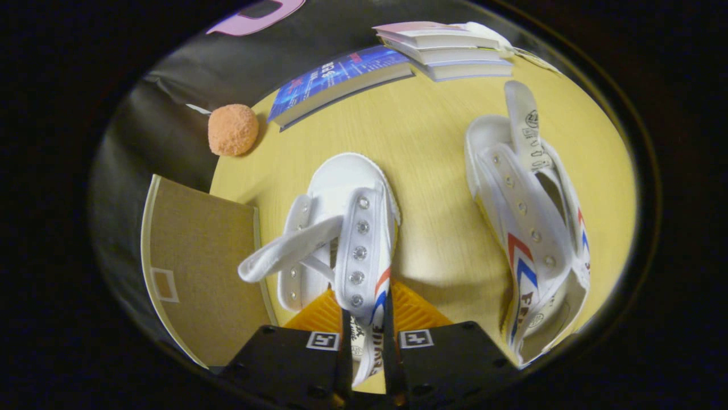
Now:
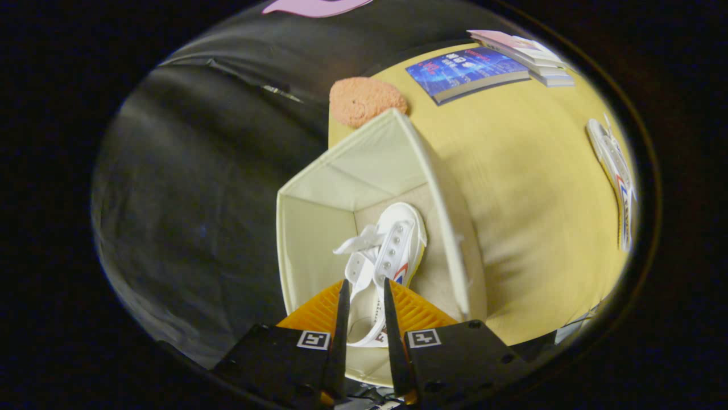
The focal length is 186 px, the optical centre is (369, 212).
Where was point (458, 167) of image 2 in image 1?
[264, 202]
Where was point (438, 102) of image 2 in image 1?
[281, 128]
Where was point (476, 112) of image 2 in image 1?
[304, 135]
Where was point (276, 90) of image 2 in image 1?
[199, 108]
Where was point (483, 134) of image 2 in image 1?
[295, 164]
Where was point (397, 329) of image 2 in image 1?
on the gripper
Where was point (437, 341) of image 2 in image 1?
on the gripper
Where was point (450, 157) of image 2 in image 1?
[263, 191]
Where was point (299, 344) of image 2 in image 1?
on the gripper
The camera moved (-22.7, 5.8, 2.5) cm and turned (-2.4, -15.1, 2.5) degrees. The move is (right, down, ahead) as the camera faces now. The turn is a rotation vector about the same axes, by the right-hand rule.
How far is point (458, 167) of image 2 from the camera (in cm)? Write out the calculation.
In image 1: (264, 202)
Lens distortion: too large to triangulate
Depth by eye ≈ 25.9 cm
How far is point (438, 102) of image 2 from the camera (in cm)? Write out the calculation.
In image 1: (281, 128)
Lens distortion: too large to triangulate
Depth by eye ≈ 28.8 cm
